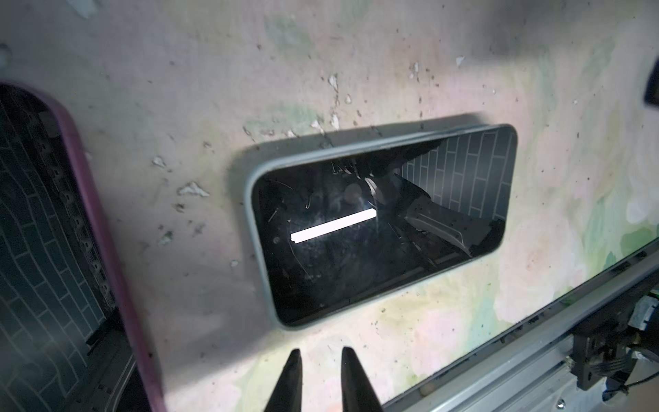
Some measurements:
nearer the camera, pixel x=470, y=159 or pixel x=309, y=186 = Pixel x=309, y=186.
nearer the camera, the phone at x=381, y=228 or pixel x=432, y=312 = The phone at x=381, y=228.
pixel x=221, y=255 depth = 101 millimeters.
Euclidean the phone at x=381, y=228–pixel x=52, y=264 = 134 millimeters.
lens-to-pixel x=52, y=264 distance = 82 millimeters.
